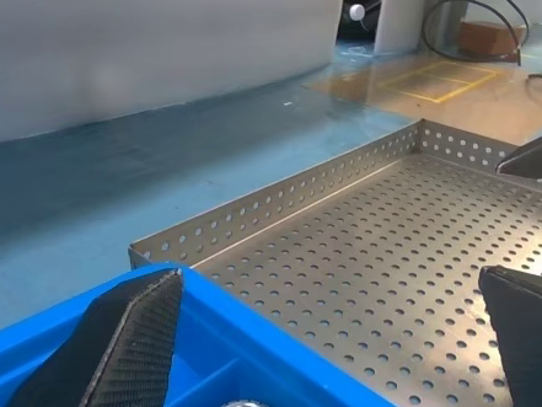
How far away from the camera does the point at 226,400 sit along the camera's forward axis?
0.220 meters

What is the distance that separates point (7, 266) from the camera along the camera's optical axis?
34.6cm

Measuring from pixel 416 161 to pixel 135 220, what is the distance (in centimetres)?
32.2

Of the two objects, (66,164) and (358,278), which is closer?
(358,278)

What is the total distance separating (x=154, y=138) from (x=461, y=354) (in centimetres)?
42.4

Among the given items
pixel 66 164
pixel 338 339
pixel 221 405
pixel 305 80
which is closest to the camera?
pixel 221 405

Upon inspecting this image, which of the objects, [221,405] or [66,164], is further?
[66,164]

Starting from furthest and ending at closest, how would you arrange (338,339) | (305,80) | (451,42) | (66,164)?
(451,42)
(305,80)
(66,164)
(338,339)

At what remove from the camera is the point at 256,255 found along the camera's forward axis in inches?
14.77

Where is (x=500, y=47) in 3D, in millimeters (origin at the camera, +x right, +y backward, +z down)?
(511, -1083, -347)

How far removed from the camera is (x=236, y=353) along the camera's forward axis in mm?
221

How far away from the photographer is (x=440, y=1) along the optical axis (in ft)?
3.502

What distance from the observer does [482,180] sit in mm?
517

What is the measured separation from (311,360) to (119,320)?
0.142 meters

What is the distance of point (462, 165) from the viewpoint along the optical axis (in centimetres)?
54.7

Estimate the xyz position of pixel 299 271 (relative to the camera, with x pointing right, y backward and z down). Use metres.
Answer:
(0.021, -0.358, 0.051)

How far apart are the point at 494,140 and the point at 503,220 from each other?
0.121 metres

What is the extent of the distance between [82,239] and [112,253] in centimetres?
3.4

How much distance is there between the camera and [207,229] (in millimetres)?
366

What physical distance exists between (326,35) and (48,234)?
0.661 m

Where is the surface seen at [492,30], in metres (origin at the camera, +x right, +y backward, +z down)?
(0.484, -1.069, -0.379)

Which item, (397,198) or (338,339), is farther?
(397,198)

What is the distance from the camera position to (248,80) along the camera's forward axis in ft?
2.519
